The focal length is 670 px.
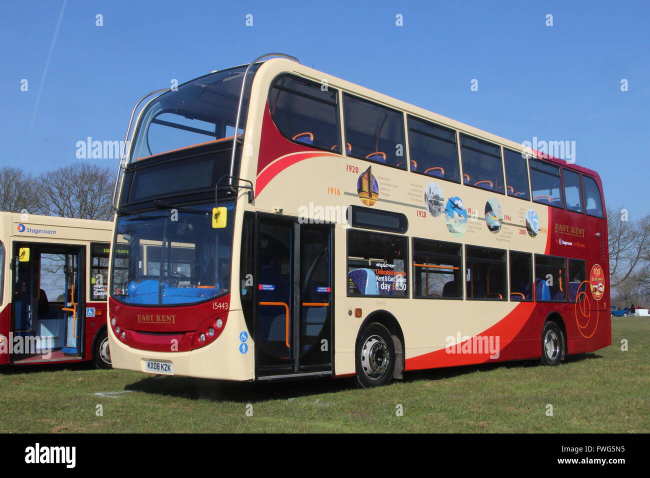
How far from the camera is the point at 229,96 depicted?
30.6 ft

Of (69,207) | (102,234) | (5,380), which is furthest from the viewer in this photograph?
(69,207)

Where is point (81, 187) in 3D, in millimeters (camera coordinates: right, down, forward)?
(-14359, -3048, 39531)

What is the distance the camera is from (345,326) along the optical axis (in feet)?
32.6

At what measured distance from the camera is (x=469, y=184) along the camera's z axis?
42.6 ft

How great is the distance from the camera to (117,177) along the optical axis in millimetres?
10148

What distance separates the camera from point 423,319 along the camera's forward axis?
38.0 feet

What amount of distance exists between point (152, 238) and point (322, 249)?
2.39 m

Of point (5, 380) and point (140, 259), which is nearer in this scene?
point (140, 259)

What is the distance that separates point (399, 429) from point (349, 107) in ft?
17.6

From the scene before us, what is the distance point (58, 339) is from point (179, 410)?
6978mm

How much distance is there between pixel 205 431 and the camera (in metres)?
6.70

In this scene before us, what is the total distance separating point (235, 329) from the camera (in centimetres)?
824

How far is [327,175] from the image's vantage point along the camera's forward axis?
9.88 metres

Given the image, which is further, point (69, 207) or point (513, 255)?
point (69, 207)

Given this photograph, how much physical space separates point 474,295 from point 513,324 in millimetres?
1723

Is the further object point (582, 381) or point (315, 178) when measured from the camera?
point (582, 381)

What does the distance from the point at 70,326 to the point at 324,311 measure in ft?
22.3

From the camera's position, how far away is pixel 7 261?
12453 millimetres

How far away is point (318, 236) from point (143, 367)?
9.88 ft

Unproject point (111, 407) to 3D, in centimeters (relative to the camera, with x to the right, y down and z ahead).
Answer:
(-263, 208, 827)

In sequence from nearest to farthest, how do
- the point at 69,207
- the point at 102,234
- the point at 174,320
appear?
the point at 174,320, the point at 102,234, the point at 69,207
